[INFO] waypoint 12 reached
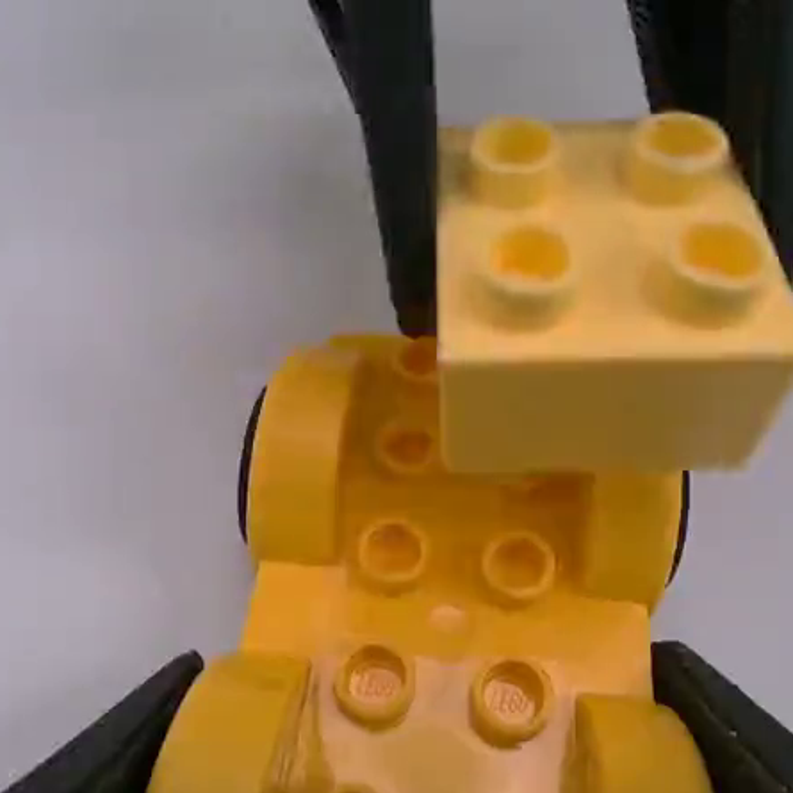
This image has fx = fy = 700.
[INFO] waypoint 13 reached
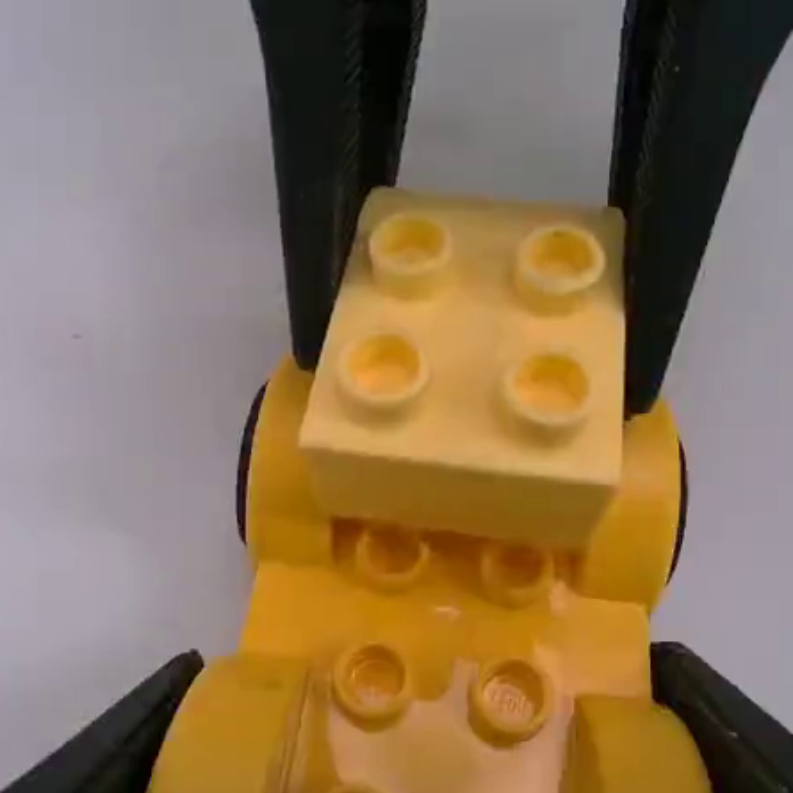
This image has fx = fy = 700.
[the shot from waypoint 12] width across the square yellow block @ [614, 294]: 3 centimeters
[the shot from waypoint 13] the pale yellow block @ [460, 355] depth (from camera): 8 centimeters
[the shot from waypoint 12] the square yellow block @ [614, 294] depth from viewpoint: 6 centimeters
